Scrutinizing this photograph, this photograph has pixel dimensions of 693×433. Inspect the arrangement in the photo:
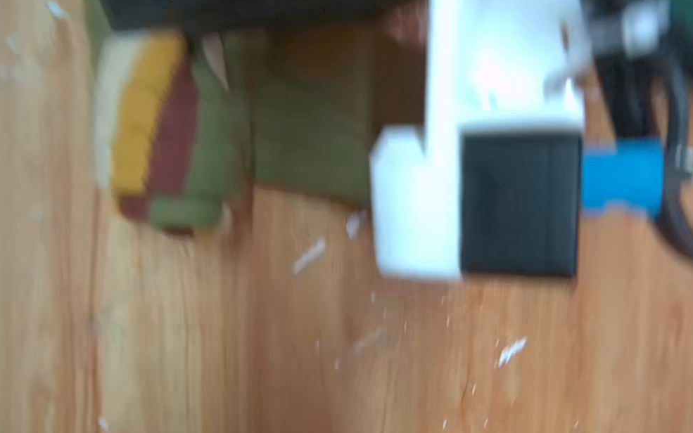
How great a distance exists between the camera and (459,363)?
10.51 inches

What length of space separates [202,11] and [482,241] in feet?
0.319

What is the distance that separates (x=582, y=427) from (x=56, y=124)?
1.210ft

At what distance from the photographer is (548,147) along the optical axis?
0.290ft

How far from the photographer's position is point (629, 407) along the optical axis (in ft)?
1.232

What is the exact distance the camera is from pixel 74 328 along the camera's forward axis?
17.4 centimetres

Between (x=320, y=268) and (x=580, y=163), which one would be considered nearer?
(x=580, y=163)

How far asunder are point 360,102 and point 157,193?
107 mm

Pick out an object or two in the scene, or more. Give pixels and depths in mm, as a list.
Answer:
- sock [206,136]: 155 mm

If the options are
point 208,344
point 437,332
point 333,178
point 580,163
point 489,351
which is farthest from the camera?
point 489,351

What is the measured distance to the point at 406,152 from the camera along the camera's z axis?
101 millimetres

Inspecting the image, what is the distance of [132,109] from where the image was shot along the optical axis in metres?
0.147

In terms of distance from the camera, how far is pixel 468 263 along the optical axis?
94 mm

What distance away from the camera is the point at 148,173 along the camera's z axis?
147 millimetres

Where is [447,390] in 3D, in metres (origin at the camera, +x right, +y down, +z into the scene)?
(0.059, 0.094, 0.261)

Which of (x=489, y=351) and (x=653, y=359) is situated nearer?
(x=489, y=351)

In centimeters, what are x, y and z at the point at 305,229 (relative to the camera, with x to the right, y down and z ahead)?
(-1.6, 0.6, 21.5)

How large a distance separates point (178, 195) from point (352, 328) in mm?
109
